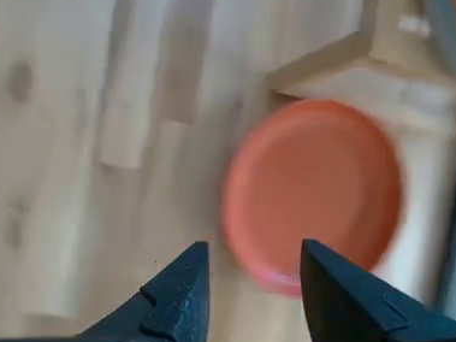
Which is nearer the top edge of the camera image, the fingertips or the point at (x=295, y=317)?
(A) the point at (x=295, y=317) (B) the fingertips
B

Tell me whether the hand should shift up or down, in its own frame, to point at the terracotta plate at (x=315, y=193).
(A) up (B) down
B

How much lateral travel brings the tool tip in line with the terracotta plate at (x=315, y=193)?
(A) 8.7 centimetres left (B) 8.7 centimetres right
B

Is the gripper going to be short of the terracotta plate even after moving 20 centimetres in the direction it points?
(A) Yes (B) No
A

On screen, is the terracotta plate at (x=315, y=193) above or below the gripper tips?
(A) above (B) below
A

